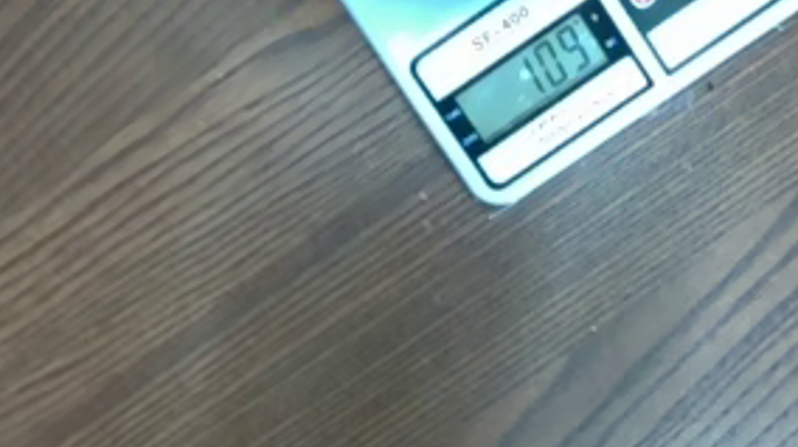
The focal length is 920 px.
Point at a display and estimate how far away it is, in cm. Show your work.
Location: (560, 60)
Edges: (469, 121), (595, 37)
Size in the image = sqrt((595 - 469)^2 + (121 - 37)^2) = 151 px
Actual size ≈ 5.3 cm
Distance from the camera = focal length * actual size / size in the image = 920 * 5.3 / 151 = 32.3 cm
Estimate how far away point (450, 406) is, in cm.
34.5
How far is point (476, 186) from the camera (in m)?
0.326
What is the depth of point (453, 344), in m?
0.344
